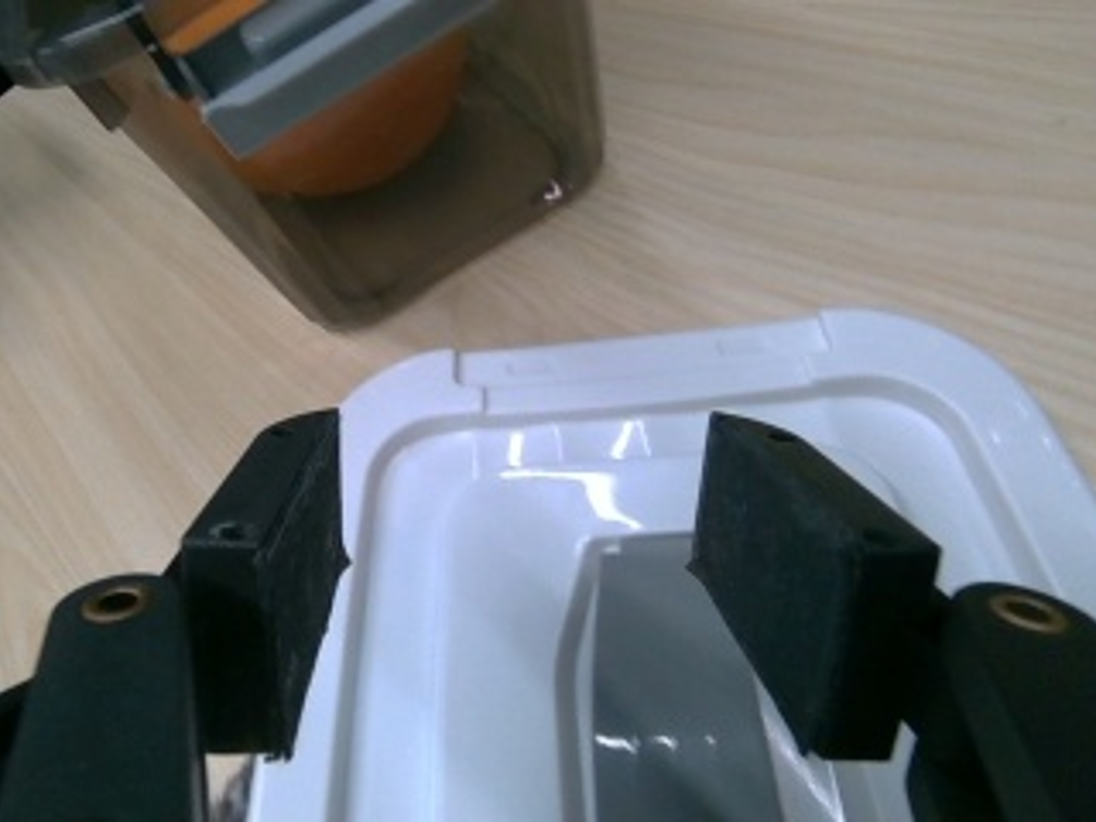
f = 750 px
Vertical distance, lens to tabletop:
0.180m
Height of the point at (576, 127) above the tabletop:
0.029m
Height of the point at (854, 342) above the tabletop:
0.021m
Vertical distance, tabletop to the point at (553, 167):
0.019m
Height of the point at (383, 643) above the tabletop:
0.032m
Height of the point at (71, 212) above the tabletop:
0.000m
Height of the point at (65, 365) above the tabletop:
0.000m
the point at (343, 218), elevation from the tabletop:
0.049m
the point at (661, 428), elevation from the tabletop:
0.028m
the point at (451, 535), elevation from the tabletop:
0.031m
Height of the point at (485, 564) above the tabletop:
0.031m
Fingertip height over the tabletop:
0.087m
